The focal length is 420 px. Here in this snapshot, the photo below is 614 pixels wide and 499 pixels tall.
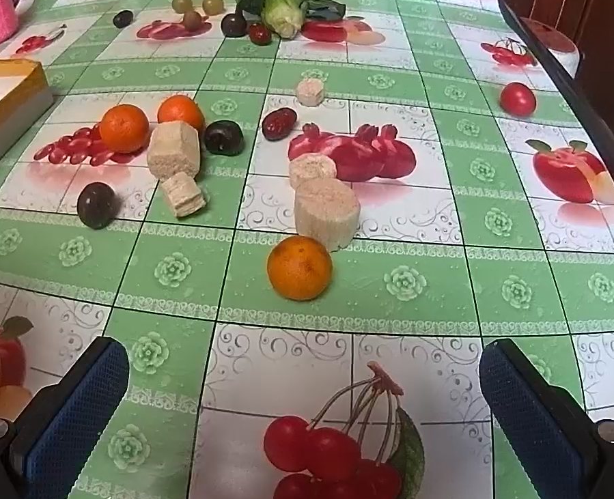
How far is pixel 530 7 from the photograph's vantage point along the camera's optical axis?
1088 millimetres

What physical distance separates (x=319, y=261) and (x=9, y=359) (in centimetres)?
17.5

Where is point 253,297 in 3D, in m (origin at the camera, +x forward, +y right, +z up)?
(0.214, -0.027, -0.025)

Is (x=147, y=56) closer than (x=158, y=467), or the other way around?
(x=158, y=467)

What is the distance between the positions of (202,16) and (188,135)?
0.270 meters

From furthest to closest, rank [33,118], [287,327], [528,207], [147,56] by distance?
[147,56] > [33,118] > [528,207] > [287,327]

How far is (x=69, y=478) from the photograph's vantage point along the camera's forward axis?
0.228 feet

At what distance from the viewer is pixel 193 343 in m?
0.196

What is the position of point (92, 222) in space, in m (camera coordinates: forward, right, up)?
(0.228, -0.128, 0.015)

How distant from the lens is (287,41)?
1.256ft

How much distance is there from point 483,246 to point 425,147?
0.091 m

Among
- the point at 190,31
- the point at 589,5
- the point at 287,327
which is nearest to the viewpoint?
the point at 287,327

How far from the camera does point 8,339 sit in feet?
0.607

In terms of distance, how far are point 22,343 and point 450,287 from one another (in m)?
0.235

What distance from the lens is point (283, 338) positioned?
20.0 cm

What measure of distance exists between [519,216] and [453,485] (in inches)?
6.86

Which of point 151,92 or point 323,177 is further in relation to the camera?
point 151,92

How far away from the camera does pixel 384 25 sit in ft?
1.370

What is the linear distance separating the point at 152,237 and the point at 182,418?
109 millimetres

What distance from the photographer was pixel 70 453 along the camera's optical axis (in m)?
0.073

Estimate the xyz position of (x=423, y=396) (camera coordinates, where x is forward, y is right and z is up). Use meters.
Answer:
(0.182, 0.054, -0.069)

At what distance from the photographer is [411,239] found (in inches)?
9.39

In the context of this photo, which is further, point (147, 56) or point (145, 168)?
point (147, 56)
